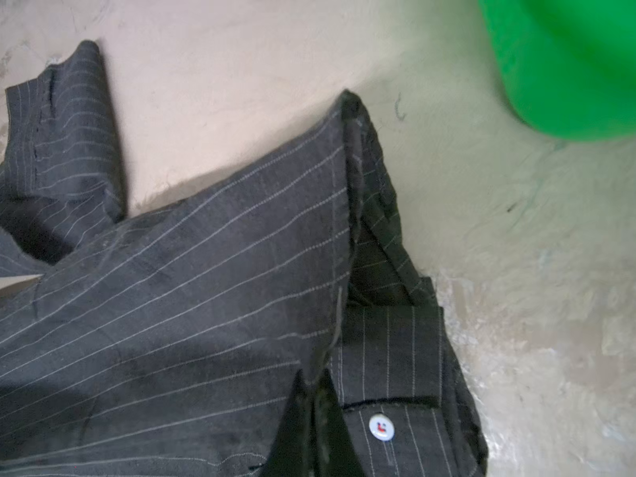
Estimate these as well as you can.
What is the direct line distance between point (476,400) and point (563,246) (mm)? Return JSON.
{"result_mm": 82}
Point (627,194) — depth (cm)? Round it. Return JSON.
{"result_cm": 13}
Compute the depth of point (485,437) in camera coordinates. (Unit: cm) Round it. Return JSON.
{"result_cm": 13}
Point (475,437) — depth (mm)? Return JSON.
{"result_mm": 127}
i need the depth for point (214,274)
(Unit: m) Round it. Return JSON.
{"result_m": 0.16}
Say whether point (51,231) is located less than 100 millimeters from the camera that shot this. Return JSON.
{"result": false}
